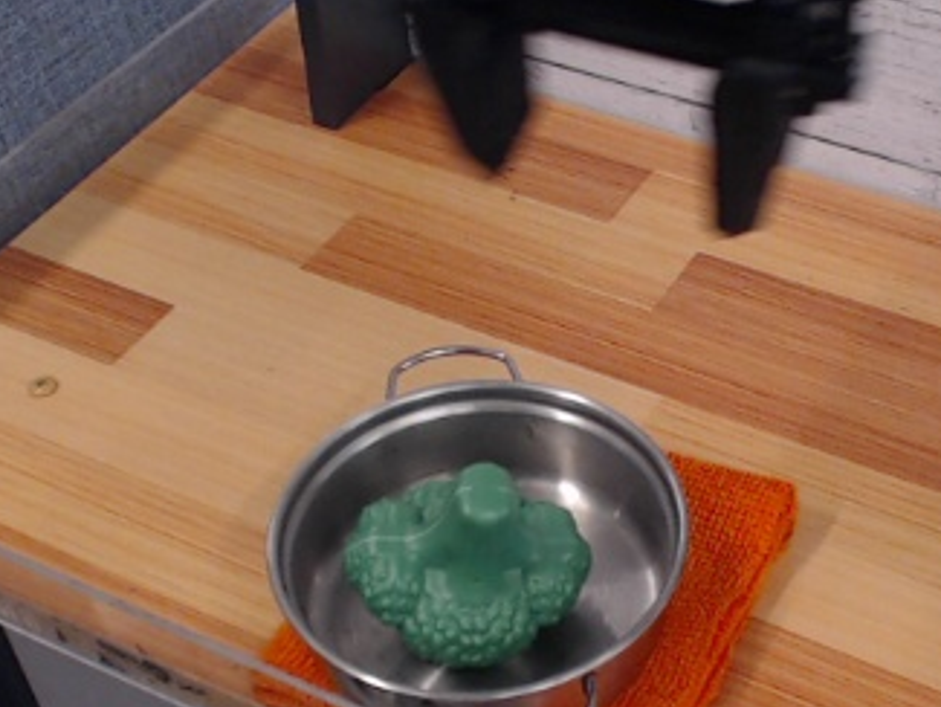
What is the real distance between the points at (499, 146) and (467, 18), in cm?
4.1
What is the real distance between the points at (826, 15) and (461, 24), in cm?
7.3
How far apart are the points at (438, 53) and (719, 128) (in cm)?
6.0
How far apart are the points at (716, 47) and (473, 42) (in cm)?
5.1
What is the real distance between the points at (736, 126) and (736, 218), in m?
0.028
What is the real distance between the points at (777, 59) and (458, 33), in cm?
6.6
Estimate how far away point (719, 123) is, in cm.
34.4
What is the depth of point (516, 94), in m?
0.388
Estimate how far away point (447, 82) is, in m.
0.363
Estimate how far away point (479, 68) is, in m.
0.362
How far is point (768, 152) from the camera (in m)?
0.346
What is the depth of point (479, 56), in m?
0.360
